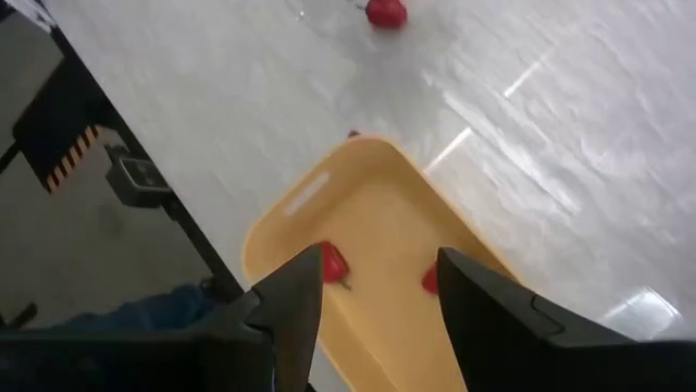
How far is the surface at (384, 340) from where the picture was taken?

12 in

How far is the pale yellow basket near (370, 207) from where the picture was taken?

12 in

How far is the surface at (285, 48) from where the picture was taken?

14 in

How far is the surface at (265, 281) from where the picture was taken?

3 in

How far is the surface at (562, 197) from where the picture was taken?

11 in

